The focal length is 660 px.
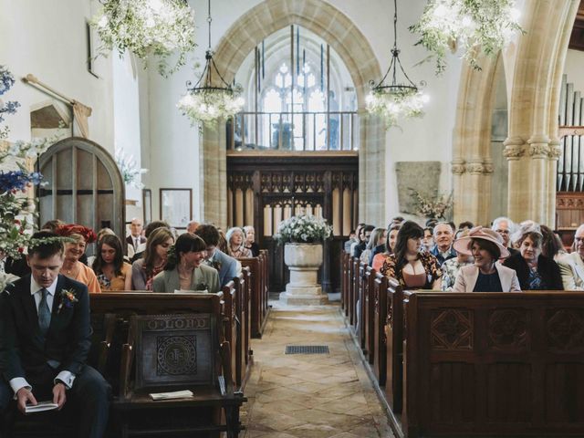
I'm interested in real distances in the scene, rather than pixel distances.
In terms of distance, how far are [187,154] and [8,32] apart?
6.07 meters

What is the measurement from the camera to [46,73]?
22.2 feet

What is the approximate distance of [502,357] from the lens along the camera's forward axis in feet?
12.2

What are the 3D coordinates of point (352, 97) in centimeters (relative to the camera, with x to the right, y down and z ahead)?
(158, -317, 1706)

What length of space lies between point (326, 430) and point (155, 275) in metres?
1.66

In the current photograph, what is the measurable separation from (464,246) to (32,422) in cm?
296

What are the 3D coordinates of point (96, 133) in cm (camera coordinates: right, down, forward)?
(-248, -108, 830)

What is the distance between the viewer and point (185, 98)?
32.7 feet

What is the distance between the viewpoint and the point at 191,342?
3.61 metres

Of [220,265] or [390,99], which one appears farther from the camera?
[390,99]

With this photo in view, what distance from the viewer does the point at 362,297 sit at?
20.8ft

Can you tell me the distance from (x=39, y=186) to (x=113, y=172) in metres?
0.73

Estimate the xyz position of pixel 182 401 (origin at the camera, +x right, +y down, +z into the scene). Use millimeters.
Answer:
(-546, 908, 3254)

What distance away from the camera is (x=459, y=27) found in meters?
6.79

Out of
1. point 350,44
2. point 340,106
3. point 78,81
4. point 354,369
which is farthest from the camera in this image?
point 340,106

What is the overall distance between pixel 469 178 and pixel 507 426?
796 centimetres

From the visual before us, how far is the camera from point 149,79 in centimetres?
1185

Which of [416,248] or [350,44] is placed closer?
[416,248]

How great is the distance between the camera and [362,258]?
762cm

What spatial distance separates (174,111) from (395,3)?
431 centimetres

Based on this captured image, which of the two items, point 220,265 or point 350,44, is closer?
point 220,265

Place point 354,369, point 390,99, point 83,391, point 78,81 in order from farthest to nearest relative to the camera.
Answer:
point 390,99, point 78,81, point 354,369, point 83,391

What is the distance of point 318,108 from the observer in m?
18.6
